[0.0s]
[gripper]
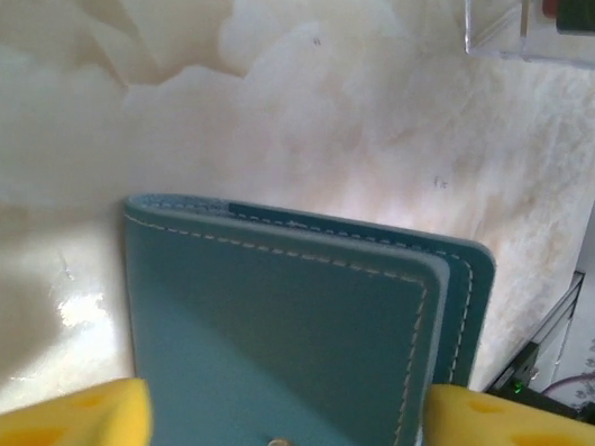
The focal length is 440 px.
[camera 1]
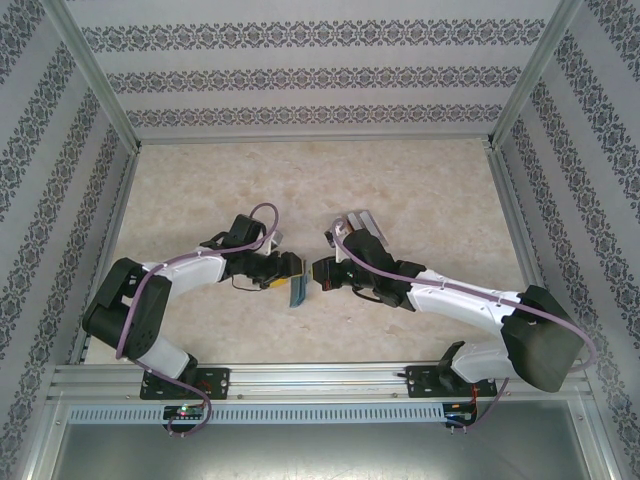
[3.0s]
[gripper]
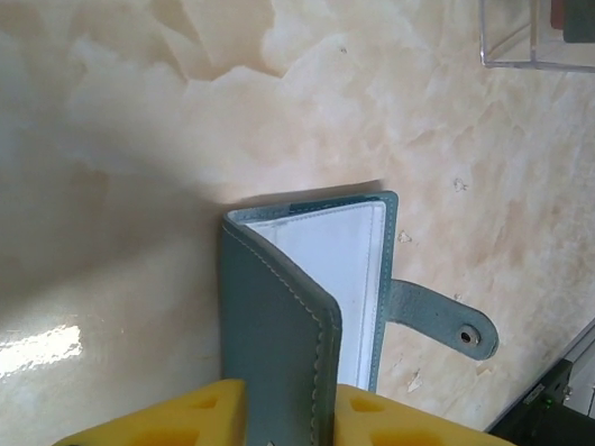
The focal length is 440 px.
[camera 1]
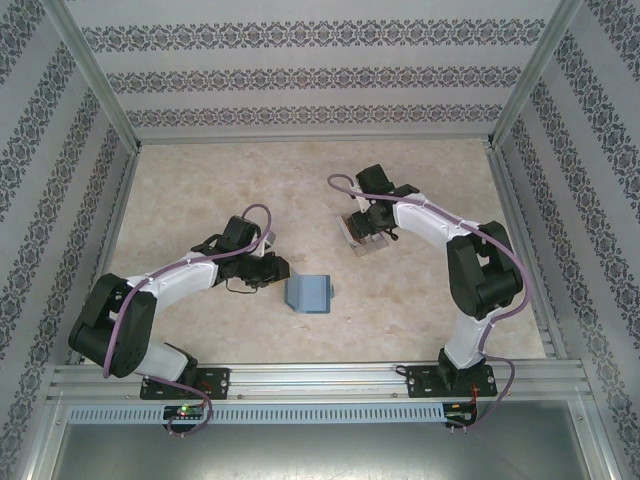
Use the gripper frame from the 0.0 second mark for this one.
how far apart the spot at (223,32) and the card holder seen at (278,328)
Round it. 3 inches
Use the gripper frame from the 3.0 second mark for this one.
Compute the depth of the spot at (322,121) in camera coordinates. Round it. 6 inches
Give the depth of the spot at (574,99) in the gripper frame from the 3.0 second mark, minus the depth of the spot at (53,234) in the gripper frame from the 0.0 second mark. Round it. 9 inches
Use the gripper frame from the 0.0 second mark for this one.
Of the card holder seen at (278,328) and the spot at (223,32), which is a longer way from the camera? the spot at (223,32)
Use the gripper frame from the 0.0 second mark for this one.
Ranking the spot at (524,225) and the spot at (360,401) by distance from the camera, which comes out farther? the spot at (524,225)
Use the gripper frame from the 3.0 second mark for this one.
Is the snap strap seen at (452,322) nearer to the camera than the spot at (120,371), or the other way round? the spot at (120,371)
